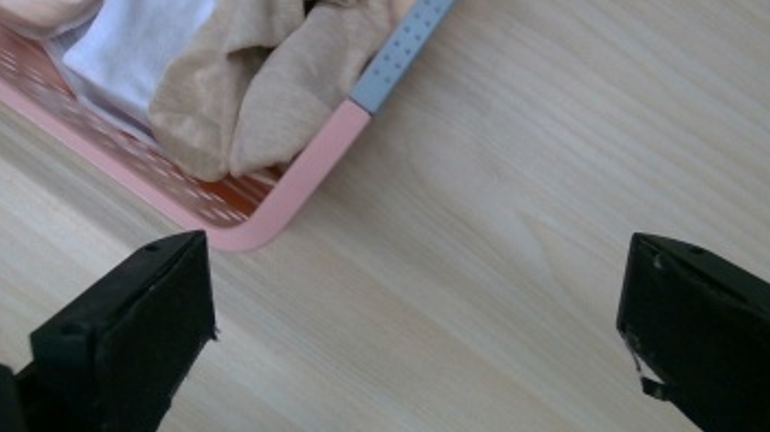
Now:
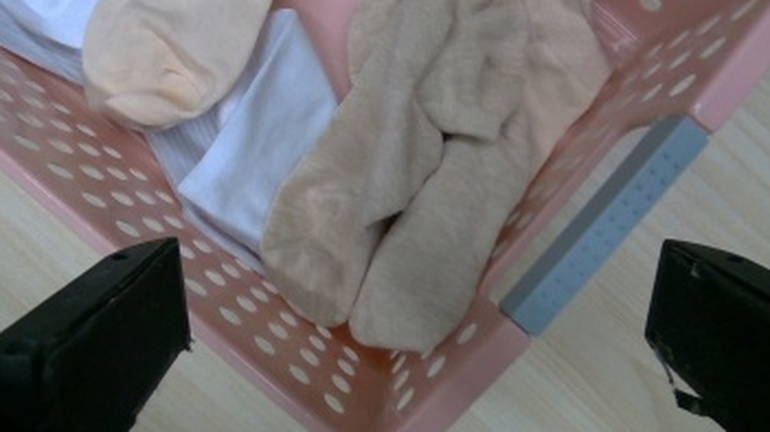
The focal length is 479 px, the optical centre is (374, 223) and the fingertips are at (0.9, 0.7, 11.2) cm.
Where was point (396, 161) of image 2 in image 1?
[253, 3]
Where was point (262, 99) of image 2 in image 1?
out of view
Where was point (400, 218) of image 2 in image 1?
[266, 60]
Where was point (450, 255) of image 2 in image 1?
[309, 80]
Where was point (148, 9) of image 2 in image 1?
out of view
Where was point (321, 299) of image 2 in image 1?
[207, 157]
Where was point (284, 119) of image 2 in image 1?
[166, 9]
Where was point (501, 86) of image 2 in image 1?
out of view
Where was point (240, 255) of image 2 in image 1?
[136, 134]
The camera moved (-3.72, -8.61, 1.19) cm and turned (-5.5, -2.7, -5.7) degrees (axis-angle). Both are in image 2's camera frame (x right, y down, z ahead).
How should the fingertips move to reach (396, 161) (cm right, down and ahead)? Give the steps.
In image 1: (253, 3)
Lens distortion: small
Corrected for the turn = (253, 3) rotated by (5.5, 2.7, 5.7) degrees = (297, -63)
Shift in y = -63 − 161 = -224 px
Pixels from centre = -63 − 223 = -286 px
Depth = (focal length × move down − pixels from centre × move ahead) / shift = (479 × (-8.61) − (-286) × 1.19) / (-224) = (-4124.19 − (-340.34)) / (-224) = -3783.85 / (-224) = 16.9 cm
Right of the camera = (x − centre x) × depth / focal length = (396 − 374) × 16.9 / 479 = 0.8 cm
Down from the camera = (y − centre y) × depth / focal length = (161 − 223) × 16.9 / 479 = -2.2 cm
Offset = (right, down, depth) − fingertips = (0.8, -2.2, 16.9) − (0.9, 0.7, 11.2) = (-0.1, -2.9, 5.7) cm
Would the fingertips close on that exact spot? no
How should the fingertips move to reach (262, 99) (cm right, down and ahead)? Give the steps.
In image 1: out of view, so can't triangulate
Estimated depth ≈ 19.4 cm
Right of the camera = (x − centre x) × depth / focal length = (262 − 374) × 19.4 / 479 = -4.5 cm
Down from the camera = (y − centre y) × depth / focal length = (99 − 223) × 19.4 / 479 = -5.0 cm
Offset = (right, down, depth) − fingertips = (-4.5, -5.0, 19.4) − (0.9, 0.7, 11.2) = (-5.4, -5.7, 8.2) cm
Would the fingertips close on that exact spot? no
